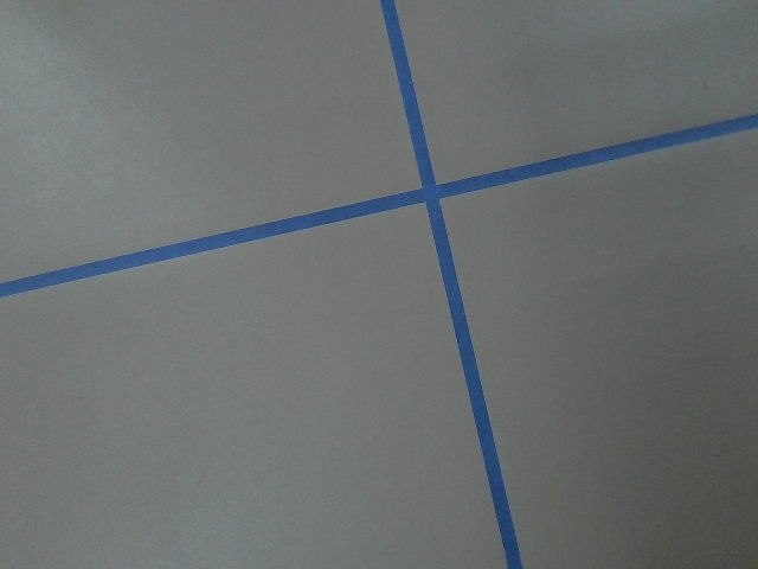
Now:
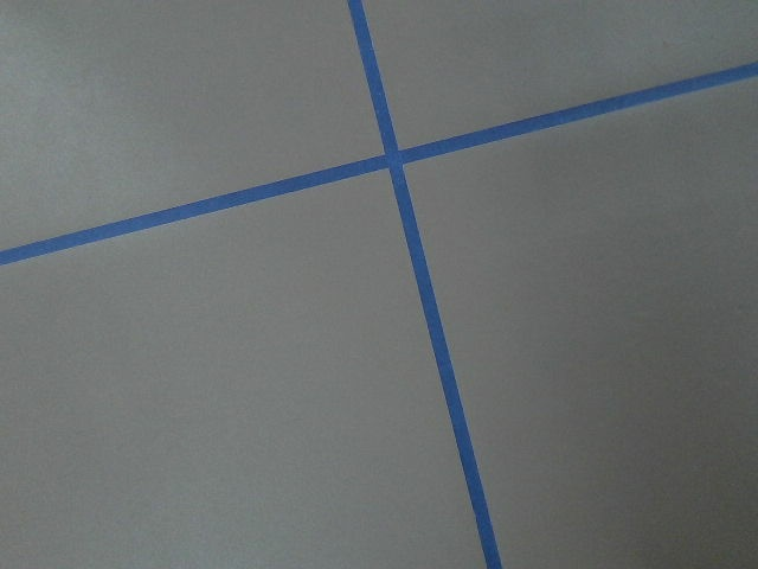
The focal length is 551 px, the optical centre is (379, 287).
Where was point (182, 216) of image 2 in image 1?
[219, 245]
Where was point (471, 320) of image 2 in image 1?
[506, 356]
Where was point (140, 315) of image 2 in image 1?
[174, 343]
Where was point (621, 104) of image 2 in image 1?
[659, 144]
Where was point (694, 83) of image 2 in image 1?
[733, 124]
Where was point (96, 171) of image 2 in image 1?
[133, 198]
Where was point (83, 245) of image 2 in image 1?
[119, 272]
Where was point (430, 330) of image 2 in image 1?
[464, 365]
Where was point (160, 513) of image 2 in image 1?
[190, 542]
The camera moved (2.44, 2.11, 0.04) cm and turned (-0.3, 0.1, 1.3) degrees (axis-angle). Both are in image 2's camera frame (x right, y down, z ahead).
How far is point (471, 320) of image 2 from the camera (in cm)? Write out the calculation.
In image 1: (506, 356)
Lens distortion: small
Without the rotation = (506, 356) rotated by (0.3, -0.1, -1.3) degrees = (506, 350)
Parallax in x = 506 - 471 = 35 px
Pixels from centre = 506 - 379 = 127 px
Depth = (focal length * move right - pixels from centre * move ahead) / parallax = (551 * 2.44 - 127 * 0.04) / 35 = (1344.44 - 5.08) / 35 = 1339.36 / 35 = 38.3 cm
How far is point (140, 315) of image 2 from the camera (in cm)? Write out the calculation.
In image 1: (174, 343)
Lens distortion: small
Without the rotation = (174, 343) rotated by (0.3, -0.1, -1.3) degrees = (174, 345)
Parallax in x = 174 - 140 = 34 px
Pixels from centre = 174 - 379 = -205 px
Depth = (focal length * move right - pixels from centre * move ahead) / parallax = (551 * 2.44 - (-205) * 0.04) / 34 = (1344.44 - (-8.2)) / 34 = 1352.64 / 34 = 39.8 cm
